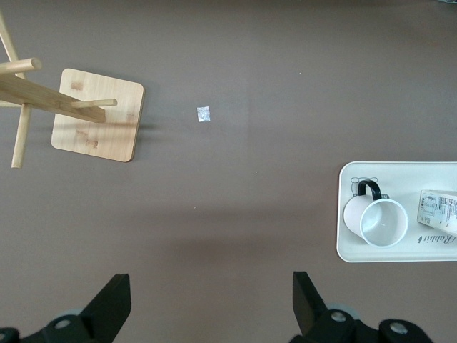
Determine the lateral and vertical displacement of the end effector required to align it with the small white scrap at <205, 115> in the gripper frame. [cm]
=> 4.3 centimeters left, 14.8 centimeters up
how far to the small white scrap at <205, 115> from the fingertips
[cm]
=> 44.7 centimeters
